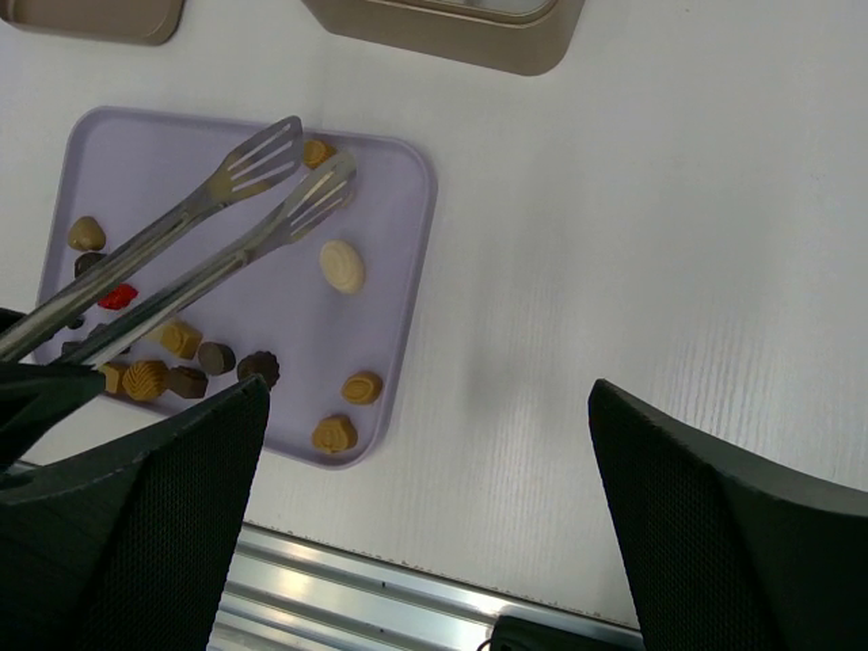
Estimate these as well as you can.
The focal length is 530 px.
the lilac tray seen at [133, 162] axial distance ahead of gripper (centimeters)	27.7
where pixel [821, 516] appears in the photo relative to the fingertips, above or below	below
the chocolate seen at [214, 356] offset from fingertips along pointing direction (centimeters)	13.4
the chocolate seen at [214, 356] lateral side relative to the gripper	left
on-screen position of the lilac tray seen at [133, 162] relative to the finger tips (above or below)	above
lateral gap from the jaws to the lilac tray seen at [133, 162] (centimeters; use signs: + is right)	-23.4
